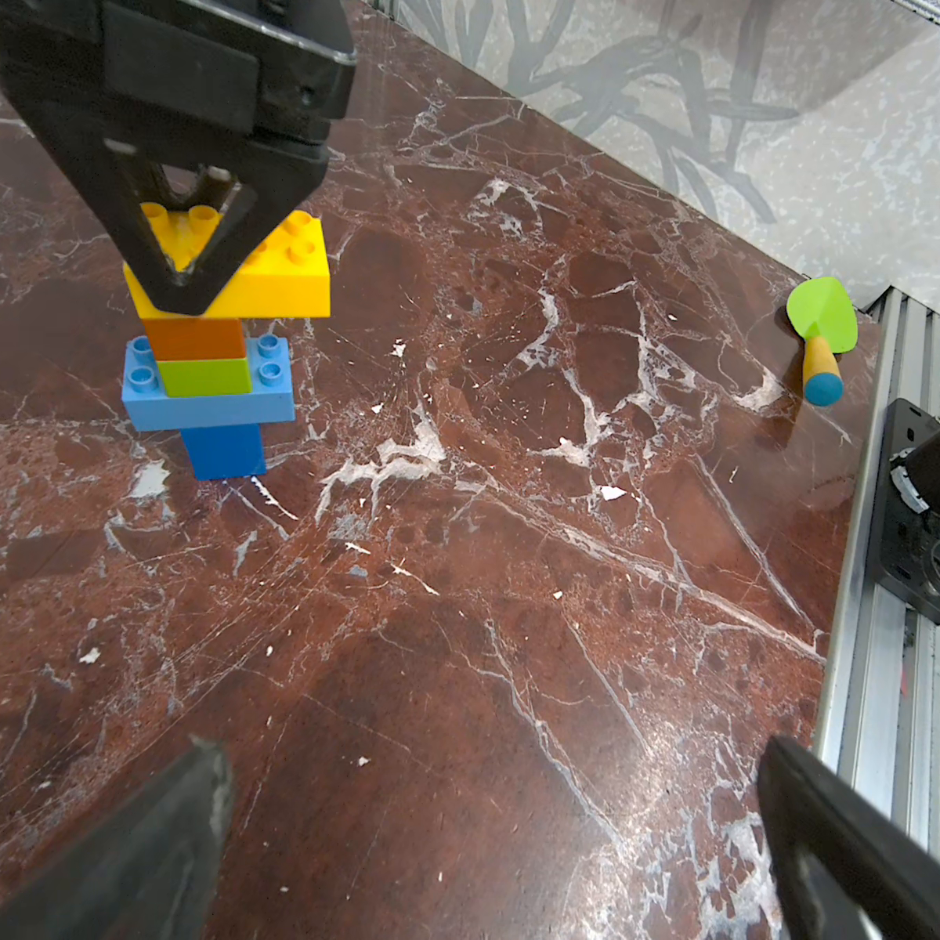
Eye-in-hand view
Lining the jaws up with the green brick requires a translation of 11.9 cm left and 2.4 cm up.
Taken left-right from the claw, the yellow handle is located 24.5 cm right.
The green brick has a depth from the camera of 20.7 cm.
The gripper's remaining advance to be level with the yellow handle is 31.8 cm.
